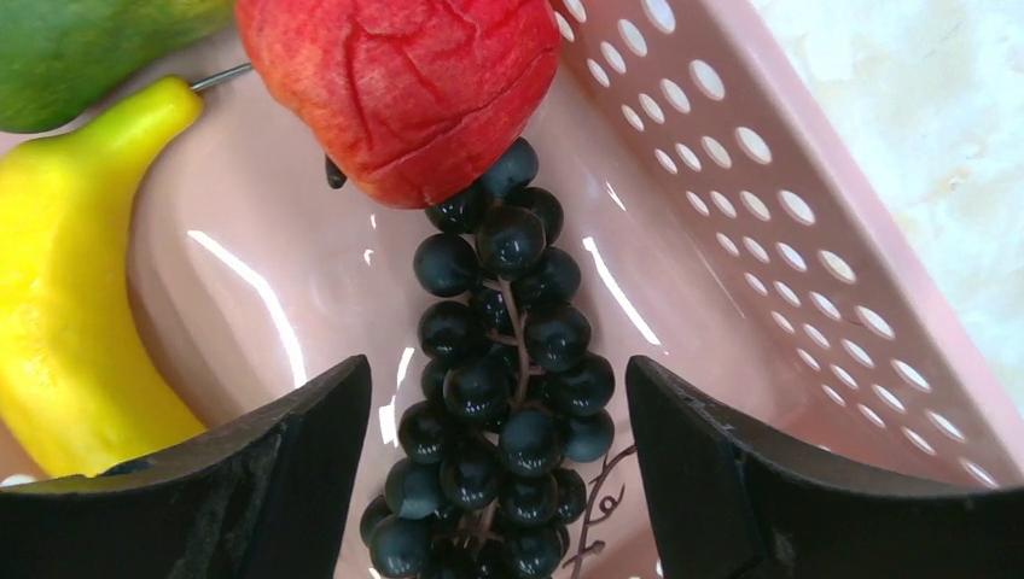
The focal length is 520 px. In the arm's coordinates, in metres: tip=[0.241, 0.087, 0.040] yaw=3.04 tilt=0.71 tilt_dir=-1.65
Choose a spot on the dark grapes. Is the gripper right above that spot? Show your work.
Dark grapes: at (501, 362)
Where the gripper would land: (498, 364)
Gap right in the picture ≈ 0.001 m
Gap up in the picture ≈ 0.000 m
Picture right, in the arm's axes = (cos(yaw), sin(yaw)) = (cos(3.04), sin(3.04)) = (-0.995, 0.101)
Picture up, in the arm's axes = (-sin(yaw), cos(yaw)) = (-0.101, -0.995)
Move = gap right × picture right + gap up × picture up = 0.001 × (-0.995, 0.101) + 0.000 × (-0.101, -0.995) = (-0.001, 0.000) m
New position = tip + move = (0.241, 0.087) + (-0.001, 0.000) = (0.240, 0.087) m
Distance to move = √((-0.001)² + 0.000²) = 0.001 m
Lined up (within 0.02 m)? 0.001 < 0.02, so yes
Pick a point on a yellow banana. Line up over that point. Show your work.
Yellow banana: at (73, 290)
Where the gripper would land: (498, 364)
Gap right in the picture ≈ -0.115 m
Gap up in the picture ≈ 0.021 m
Picture right, in the arm's axes = (cos(yaw), sin(yaw)) = (cos(3.04), sin(3.04)) = (-0.995, 0.101)
Picture up, in the arm's axes = (-sin(yaw), cos(yaw)) = (-0.101, -0.995)
Move = gap right × picture right + gap up × picture up = -0.115 × (-0.995, 0.101) + 0.021 × (-0.101, -0.995) = (0.112, -0.033) m
New position = tip + move = (0.241, 0.087) + (0.112, -0.033) = (0.353, 0.054) m
Distance to move = √(0.112² + (-0.033)²) = 0.117 m
Lined up to begin with (within 0.02 m)? 0.117 ≥ 0.02, so no
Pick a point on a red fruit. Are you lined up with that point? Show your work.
Red fruit: at (399, 85)
Where the gripper would land: (498, 364)
Gap right in the picture ≈ -0.018 m
Gap up in the picture ≈ 0.067 m
Picture right, in the arm's axes = (cos(yaw), sin(yaw)) = (cos(3.04), sin(3.04)) = (-0.995, 0.101)
Picture up, in the arm's axes = (-sin(yaw), cos(yaw)) = (-0.101, -0.995)
Move = gap right × picture right + gap up × picture up = -0.018 × (-0.995, 0.101) + 0.067 × (-0.101, -0.995) = (0.011, -0.068) m
New position = tip + move = (0.241, 0.087) + (0.011, -0.068) = (0.252, 0.019) m
Distance to move = √(0.011² + (-0.068)²) = 0.069 m
Lined up (within 0.02 m)? 0.069 ≥ 0.02, so no
